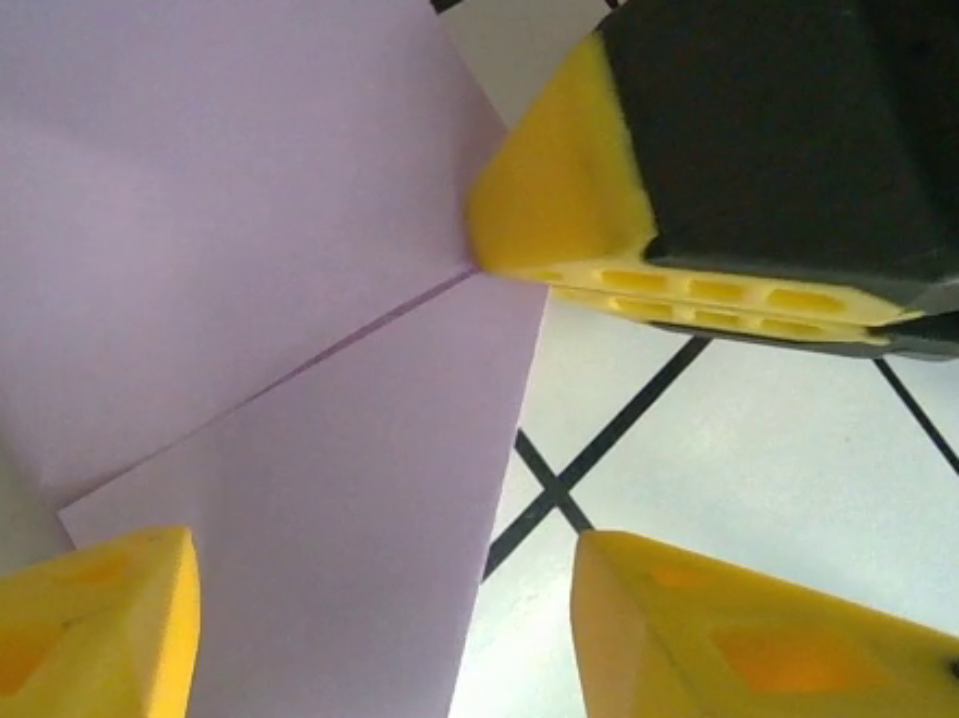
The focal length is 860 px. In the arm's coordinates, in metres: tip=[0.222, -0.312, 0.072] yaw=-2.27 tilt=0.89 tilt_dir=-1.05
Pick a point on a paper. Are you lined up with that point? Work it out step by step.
Paper: at (114, 122)
Going straight down, the gripper lands at: (237, 573)
Error right in the image ~ -0.029 m
Error up in the image ~ 0.081 m
Image right, in the arm's axes = (cos(yaw), sin(yaw)) = (cos(-2.27), sin(-2.27)) = (-0.644, -0.765)
Image up, in the arm's axes = (-sin(yaw), cos(yaw)) = (0.765, -0.644)
Move = error right * image right + error up * image up = -0.029 * (-0.644, -0.765) + 0.081 * (0.765, -0.644) = (0.081, -0.030) m
Target = tip + move = (0.222, -0.312) + (0.081, -0.030) = (0.303, -0.342) m
Length of the move = sqrt(0.081**2 + (-0.030)**2) = 0.086 m
Lined up (within 0.02 m)? 0.086 >= 0.02, so no
